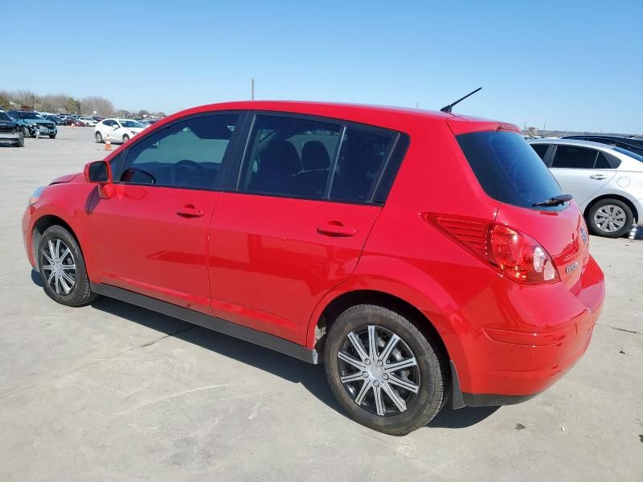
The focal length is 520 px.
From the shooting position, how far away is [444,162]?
2.72 meters

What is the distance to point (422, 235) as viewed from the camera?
2.64m

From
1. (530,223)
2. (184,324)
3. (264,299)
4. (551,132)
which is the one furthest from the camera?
(551,132)

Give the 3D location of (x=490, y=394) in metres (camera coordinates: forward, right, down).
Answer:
(2.63, 0.86, 0.78)

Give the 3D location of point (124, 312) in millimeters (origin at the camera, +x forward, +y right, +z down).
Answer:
(4637, -1766, 636)

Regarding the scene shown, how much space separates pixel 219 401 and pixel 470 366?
1.56 meters

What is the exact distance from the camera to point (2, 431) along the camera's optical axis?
2811 mm

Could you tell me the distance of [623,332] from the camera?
4637 millimetres

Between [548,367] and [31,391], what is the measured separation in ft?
9.90

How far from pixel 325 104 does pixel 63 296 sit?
3.01 m

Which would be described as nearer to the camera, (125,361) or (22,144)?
(125,361)

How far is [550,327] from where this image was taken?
248 centimetres

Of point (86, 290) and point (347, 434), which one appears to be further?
point (86, 290)

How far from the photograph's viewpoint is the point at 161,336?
4152mm

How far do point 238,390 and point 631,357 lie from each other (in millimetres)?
3089

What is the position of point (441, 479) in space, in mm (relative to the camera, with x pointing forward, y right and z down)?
(2580, 598, 1191)

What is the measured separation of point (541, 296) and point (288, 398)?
5.47 feet

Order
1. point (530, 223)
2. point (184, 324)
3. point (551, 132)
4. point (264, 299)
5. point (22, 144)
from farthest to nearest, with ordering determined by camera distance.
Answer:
point (551, 132) → point (22, 144) → point (184, 324) → point (264, 299) → point (530, 223)

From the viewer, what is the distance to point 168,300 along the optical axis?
377 cm

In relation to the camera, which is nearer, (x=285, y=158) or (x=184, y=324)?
(x=285, y=158)

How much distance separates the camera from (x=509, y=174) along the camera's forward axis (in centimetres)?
280

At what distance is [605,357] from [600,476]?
1690 mm

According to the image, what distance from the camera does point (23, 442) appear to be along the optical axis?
2.73 meters
